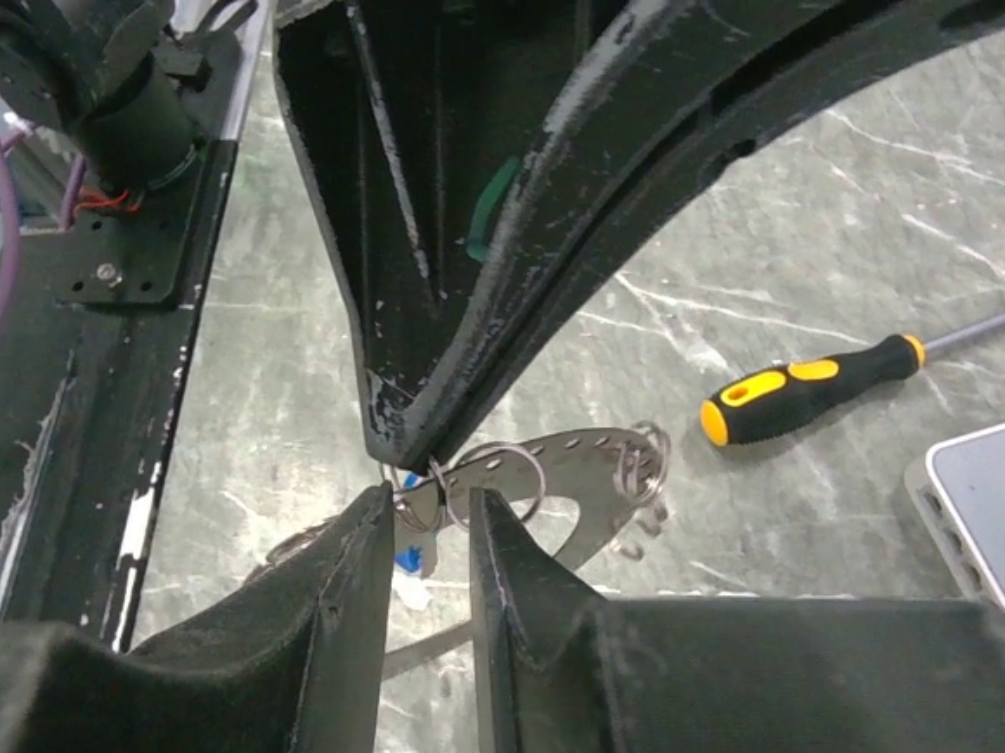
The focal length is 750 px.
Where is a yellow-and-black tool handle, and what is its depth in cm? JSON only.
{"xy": [775, 399], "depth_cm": 32.0}
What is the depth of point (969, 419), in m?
0.336
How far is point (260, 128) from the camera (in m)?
0.452
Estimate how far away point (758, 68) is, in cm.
9.2
